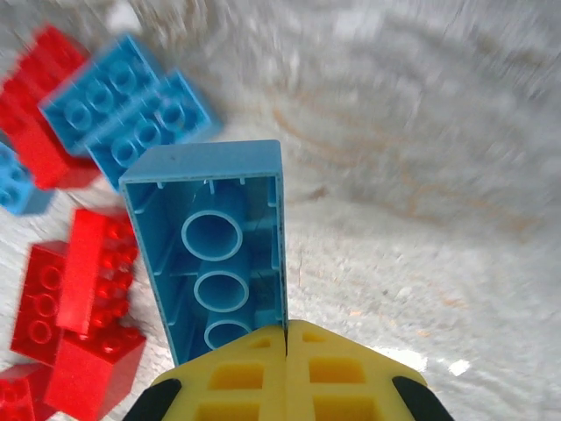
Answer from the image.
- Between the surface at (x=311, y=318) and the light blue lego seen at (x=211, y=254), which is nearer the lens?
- the light blue lego seen at (x=211, y=254)
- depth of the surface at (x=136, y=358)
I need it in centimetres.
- 19.7 centimetres
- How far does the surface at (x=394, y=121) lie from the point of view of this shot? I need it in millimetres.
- 173 millimetres
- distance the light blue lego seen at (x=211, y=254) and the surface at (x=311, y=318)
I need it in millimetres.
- 121 millimetres
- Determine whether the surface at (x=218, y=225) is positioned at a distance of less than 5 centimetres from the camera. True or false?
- false
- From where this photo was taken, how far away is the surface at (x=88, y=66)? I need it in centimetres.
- 17.4 centimetres
